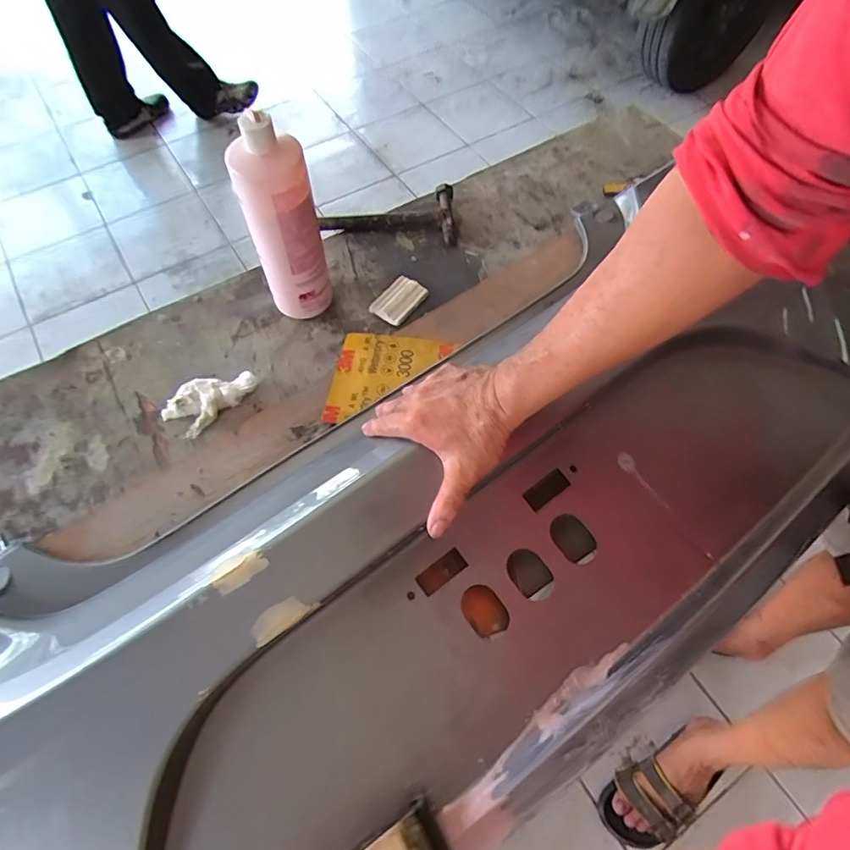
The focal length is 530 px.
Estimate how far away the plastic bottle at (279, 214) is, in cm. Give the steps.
Edge pixels: (248, 109), (314, 318)
Physical size ≈ 25.7 cm
Size in pixels = √((314 - 248)² + (318 - 109)²) = 219 px
Distance = focal length × physical size / size in pixels = 530 × 25.7 / 219 = 62.2 cm
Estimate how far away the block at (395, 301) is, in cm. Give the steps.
Edge pixels: (417, 281), (380, 319)
Physical size ≈ 7.2 cm
Size in pixels = √((417 - 380)² + (319 - 281)²) = 53 px
Distance = focal length × physical size / size in pixels = 530 × 7.2 / 53 = 72.0 cm
